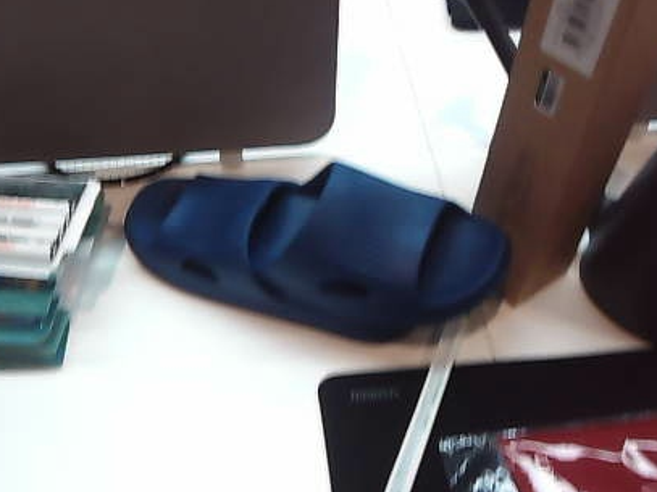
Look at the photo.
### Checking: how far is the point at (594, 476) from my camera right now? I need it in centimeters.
I'd say 51.1 cm.

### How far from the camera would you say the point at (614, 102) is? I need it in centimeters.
Roughly 49.0 cm from the viewpoint.

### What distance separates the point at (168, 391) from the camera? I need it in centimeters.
55.4 cm from the camera.

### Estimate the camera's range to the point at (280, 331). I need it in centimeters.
Roughly 59.6 cm.

